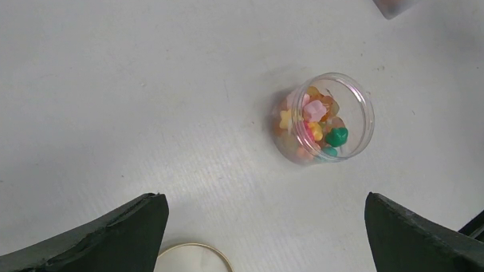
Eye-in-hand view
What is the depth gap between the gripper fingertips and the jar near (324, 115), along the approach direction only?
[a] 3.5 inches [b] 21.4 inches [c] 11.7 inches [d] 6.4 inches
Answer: d
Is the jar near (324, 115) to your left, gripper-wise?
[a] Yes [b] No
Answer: b
